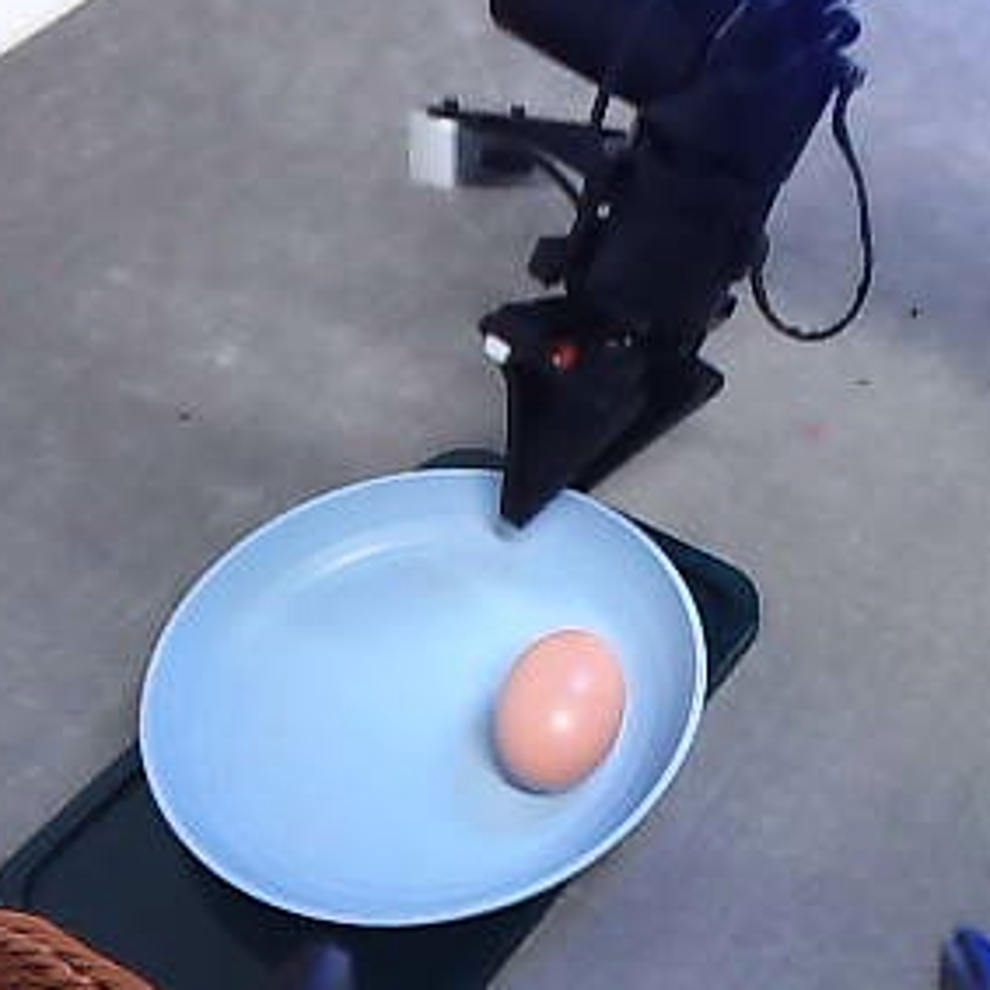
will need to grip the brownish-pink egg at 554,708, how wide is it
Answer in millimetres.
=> around 44 mm
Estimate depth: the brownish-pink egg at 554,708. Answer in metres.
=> around 0.554 m
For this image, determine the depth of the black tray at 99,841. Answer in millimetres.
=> around 564 mm
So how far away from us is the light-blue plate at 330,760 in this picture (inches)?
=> around 22.8 in
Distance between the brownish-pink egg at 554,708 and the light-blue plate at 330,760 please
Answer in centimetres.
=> around 9.0 cm
